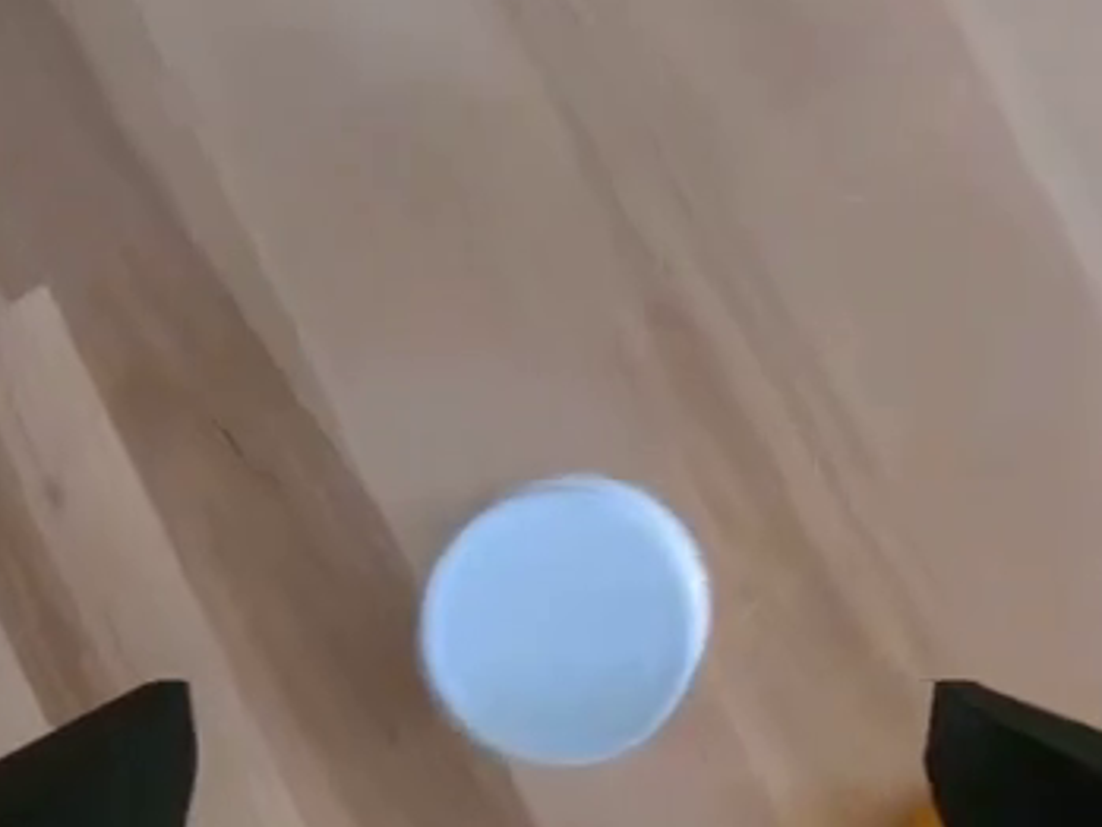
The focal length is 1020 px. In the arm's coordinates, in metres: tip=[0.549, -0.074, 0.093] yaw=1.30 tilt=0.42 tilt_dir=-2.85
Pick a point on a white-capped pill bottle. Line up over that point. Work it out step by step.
White-capped pill bottle: pixel (563, 617)
Spot straight below the gripper: (597, 690)
Gap right in the image ≈ -0.004 m
Gap up in the image ≈ 0.009 m
Image right, in the arm's axes = (cos(yaw), sin(yaw)) = (cos(1.30), sin(1.30)) = (0.267, 0.964)
Image up, in the arm's axes = (-sin(yaw), cos(yaw)) = (-0.964, 0.267)
Move = gap right × image right + gap up × image up = -0.004 × (0.267, 0.964) + 0.009 × (-0.964, 0.267) = (-0.010, -0.001) m
Goal = tip + move = (0.549, -0.074) + (-0.010, -0.001) = (0.539, -0.075) m
Distance to move = √((-0.010)² + (-0.001)²) = 0.010 m
Lined up already (within 0.02 m)? 0.010 < 0.02, so yes
